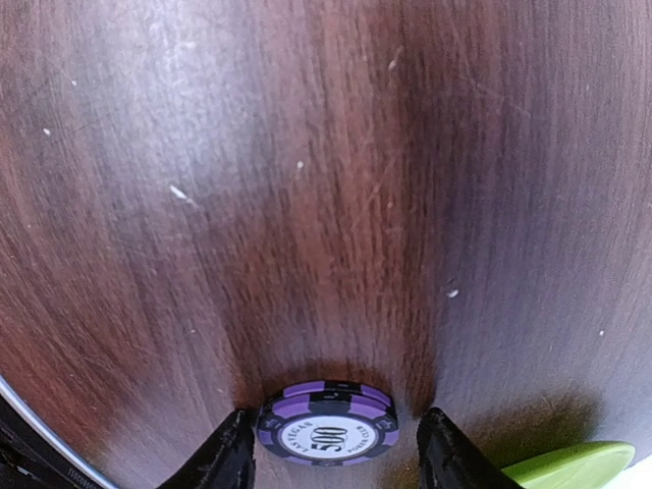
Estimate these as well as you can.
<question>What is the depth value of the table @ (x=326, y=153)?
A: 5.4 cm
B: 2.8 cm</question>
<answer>A</answer>
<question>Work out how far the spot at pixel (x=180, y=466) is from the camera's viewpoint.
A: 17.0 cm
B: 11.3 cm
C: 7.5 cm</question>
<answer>B</answer>
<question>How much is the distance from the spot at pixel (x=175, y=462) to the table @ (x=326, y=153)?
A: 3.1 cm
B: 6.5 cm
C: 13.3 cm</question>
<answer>C</answer>
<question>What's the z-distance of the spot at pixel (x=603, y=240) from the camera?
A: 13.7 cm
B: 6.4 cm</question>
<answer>B</answer>
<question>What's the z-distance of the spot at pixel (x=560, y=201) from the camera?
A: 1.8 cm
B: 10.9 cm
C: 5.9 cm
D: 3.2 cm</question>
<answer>C</answer>
